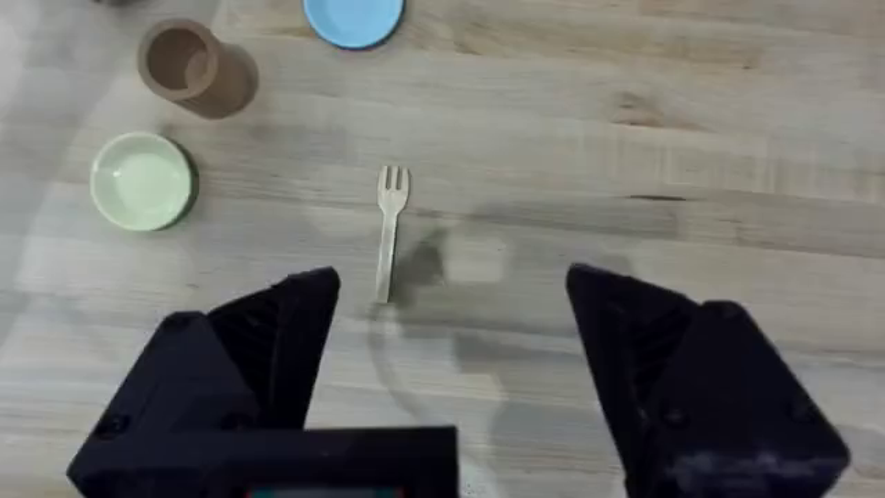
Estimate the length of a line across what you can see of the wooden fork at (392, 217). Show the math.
True size ≈ 10.4 cm
Edge pixels: (390, 292), (394, 165)
Apparent size = √((394 - 390)² + (292 - 165)²) = 127 px
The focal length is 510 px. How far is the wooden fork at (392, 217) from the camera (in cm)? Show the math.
Distance from the camera = focal length · true size / apparent size = 510 · 10.4 / 127 = 41.8 cm
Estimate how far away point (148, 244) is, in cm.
41.3
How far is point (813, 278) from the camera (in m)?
0.414
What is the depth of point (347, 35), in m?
0.408
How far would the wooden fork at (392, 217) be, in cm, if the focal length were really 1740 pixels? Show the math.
Distance from the camera = focal length · true size / apparent size = 1740 · 10.4 / 127 = 142.5 cm
